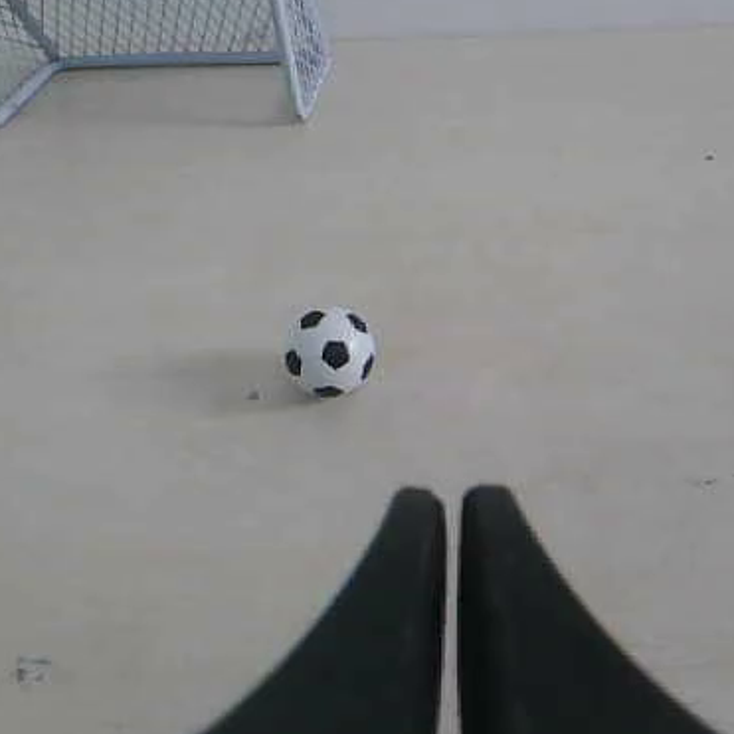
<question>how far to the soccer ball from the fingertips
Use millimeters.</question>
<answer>258 millimeters</answer>
